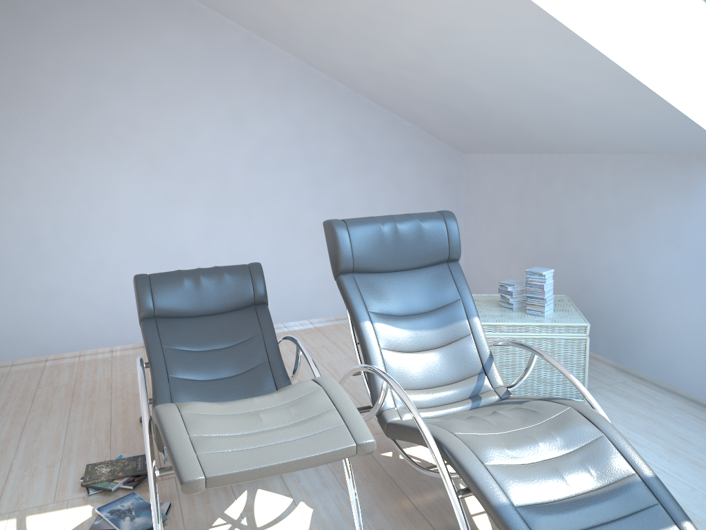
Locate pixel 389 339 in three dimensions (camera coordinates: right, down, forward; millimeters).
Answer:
(179, 367, 3026)

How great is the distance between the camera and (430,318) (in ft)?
10.4

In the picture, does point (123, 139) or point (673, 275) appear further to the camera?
point (123, 139)

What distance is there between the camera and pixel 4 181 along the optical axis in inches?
183

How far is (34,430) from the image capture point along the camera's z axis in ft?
12.2

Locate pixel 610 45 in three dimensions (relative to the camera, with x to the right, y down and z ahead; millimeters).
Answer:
(1231, -1050, 2922)

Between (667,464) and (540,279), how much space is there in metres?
1.28

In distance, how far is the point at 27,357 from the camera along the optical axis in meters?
4.91

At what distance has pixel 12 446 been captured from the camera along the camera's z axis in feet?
11.6

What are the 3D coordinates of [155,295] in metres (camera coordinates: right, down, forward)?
(-1.10, 0.17, 3.40)

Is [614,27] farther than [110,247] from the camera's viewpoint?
No

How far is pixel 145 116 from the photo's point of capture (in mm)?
4919

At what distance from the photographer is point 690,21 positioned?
121 inches

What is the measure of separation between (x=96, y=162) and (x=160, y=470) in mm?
3237

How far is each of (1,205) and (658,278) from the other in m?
4.73

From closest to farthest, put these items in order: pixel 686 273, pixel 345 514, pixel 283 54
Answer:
pixel 345 514, pixel 686 273, pixel 283 54

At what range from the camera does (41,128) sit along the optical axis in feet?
15.3

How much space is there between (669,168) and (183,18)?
375cm

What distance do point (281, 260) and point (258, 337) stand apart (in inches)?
86.9

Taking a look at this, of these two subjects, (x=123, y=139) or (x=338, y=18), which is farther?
(x=123, y=139)

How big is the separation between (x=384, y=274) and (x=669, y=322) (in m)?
1.99

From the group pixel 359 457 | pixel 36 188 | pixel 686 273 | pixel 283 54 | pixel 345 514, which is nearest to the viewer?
pixel 345 514

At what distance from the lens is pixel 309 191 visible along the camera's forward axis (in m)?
5.51
